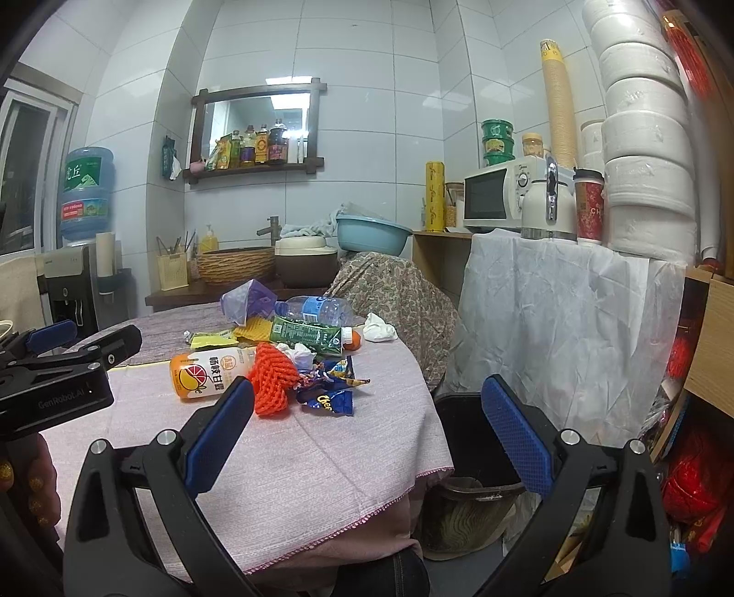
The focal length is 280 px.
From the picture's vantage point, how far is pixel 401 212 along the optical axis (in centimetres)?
149.5

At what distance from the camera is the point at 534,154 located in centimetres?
77.6

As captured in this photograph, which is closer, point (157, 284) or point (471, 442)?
point (471, 442)

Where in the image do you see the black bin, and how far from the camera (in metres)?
(464, 441), 0.626 metres

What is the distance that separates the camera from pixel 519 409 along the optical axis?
3.33 inches

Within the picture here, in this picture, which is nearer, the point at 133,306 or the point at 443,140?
the point at 133,306

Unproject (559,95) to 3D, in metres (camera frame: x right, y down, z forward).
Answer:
(0.771, -0.808, 0.713)

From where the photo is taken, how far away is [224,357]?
0.33 m

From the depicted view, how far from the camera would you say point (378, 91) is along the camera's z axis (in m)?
1.31

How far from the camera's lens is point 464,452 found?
24.93 inches

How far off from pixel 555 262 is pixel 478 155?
0.82 metres

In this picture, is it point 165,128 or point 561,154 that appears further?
point 165,128

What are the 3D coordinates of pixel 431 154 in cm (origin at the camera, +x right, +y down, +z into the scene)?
(36.4, -82.0, 144.7)

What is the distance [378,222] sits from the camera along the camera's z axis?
3.569 ft

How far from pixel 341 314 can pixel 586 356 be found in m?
0.50

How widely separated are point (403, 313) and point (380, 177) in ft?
2.59

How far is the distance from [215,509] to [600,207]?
811 millimetres

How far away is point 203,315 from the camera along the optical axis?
2.165 feet
